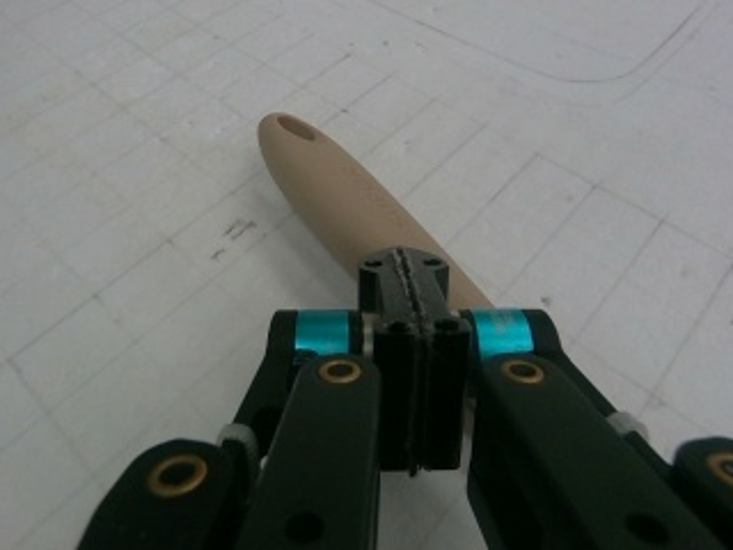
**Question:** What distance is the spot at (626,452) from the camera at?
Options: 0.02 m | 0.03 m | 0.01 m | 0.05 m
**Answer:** 0.05 m

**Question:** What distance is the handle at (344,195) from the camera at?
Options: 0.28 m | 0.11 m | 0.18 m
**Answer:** 0.11 m

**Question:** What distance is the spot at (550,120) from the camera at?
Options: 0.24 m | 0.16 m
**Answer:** 0.16 m

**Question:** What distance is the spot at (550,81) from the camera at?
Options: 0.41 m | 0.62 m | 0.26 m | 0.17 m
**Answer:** 0.17 m

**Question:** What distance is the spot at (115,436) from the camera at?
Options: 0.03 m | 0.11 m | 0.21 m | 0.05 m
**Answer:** 0.11 m

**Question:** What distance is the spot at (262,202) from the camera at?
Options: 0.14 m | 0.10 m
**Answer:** 0.14 m

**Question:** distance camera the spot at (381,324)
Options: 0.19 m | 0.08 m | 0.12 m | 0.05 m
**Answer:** 0.08 m

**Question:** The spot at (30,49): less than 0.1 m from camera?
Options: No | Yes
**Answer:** No

